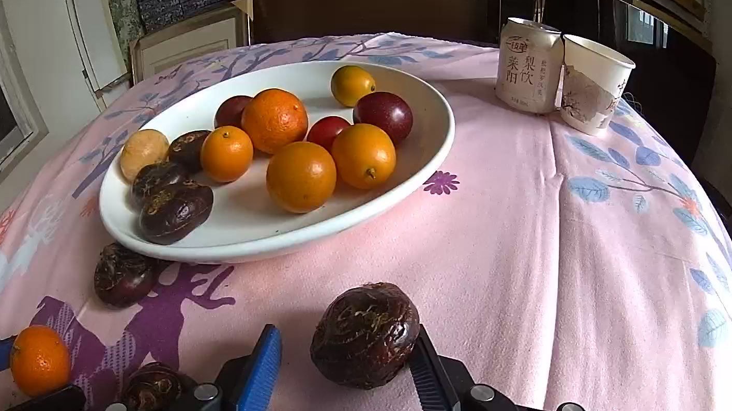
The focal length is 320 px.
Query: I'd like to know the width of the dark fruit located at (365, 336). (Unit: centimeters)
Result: 3.2 cm
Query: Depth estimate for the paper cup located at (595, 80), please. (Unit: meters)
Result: 0.178 m
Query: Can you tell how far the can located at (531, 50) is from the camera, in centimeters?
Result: 20.3 cm
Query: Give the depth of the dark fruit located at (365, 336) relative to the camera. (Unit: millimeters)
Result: 97 mm
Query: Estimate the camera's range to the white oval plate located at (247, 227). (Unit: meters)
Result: 0.171 m
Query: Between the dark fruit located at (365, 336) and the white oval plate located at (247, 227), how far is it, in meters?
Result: 0.104 m
